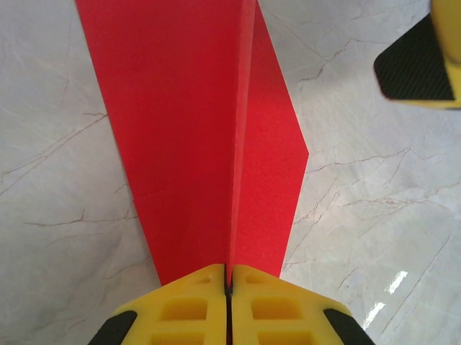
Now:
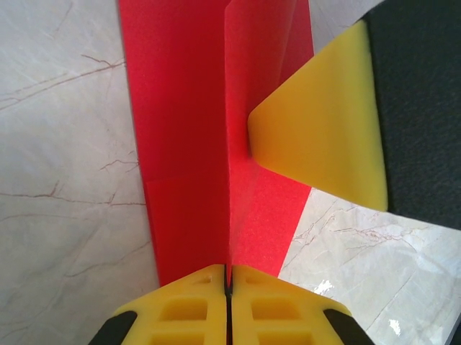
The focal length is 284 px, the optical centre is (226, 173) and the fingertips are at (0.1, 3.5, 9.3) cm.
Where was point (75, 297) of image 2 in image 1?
[115, 294]
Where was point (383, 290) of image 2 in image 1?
[418, 254]
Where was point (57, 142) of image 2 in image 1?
[77, 180]
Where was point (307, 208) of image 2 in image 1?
[306, 190]
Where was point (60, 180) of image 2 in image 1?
[85, 207]
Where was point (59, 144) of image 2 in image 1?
[79, 181]
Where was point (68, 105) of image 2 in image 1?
[80, 151]
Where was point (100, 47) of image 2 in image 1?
[94, 104]
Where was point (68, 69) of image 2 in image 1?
[75, 126]
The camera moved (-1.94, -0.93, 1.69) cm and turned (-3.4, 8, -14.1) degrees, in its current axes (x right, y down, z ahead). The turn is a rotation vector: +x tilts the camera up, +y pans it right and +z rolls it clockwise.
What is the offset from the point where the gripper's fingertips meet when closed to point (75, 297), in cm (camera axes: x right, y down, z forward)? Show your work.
Same point in image 1: (115, 294)
Lens distortion: small
With the camera's turn undone = (115, 294) rotated by (3.4, -8, 14.1) degrees = (43, 246)
Shift in y = 246 - 297 = -51 px
Pixels from centre = 246 - 173 = 73 px
Depth = (focal length * move down - pixels from centre * move ahead) / shift = (284 * (-0.93) - 73 * 1.69) / (-51) = (-264.12 - 123.37) / (-51) = -387.49 / (-51) = 7.6 cm
Right of the camera = (x - centre x) * depth / focal length = (75 - 226) * 7.6 / 284 = -4.0 cm
Down from the camera = (y - centre y) * depth / focal length = (297 - 173) * 7.6 / 284 = 3.3 cm
From the fingertips = (right, down, depth) - fingertips = (-4.0, 3.3, 7.6) - (0.1, 3.5, 9.3) = (-4.1, -0.2, -1.7) cm
Between the fingers? maybe
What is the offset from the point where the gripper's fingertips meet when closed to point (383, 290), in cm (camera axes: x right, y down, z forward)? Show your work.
Same point in image 1: (418, 254)
Lens distortion: small
With the camera's turn undone = (418, 254) rotated by (3.4, -8, 14.1) degrees = (342, 267)
Shift in x = 342 - 383 = -41 px
Pixels from centre = 342 - 226 = 116 px
Depth = (focal length * move right - pixels from centre * move ahead) / shift = (284 * (-1.94) - 116 * 1.69) / (-41) = (-550.96 - 196.04) / (-41) = -747 / (-41) = 18.2 cm
Right of the camera ≈ 10.2 cm
Down from the camera ≈ 7.6 cm
From the fingertips = (right, down, depth) - fingertips = (10.2, 7.6, 18.2) - (0.1, 3.5, 9.3) = (10.1, 4.1, 8.9) cm
Between the fingers? no
